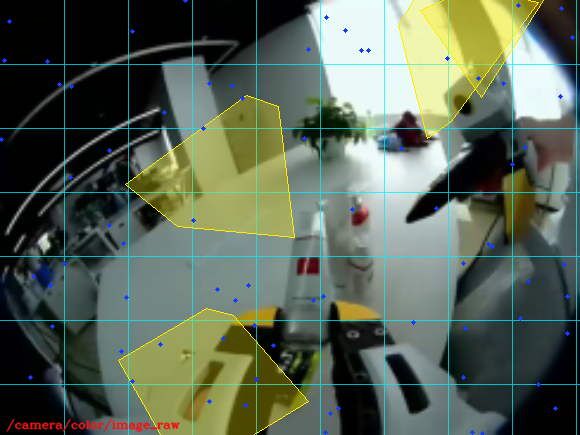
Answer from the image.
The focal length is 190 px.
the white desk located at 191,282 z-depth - 0.419 meters
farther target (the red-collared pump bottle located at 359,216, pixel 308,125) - Pixel 308,125
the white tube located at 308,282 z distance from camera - 0.111 meters
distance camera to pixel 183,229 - 0.721 meters
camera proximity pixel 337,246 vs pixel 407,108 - Pixel 337,246
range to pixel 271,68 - 2.321 meters
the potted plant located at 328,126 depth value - 0.892 meters
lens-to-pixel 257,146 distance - 3.363 meters
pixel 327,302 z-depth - 0.101 meters
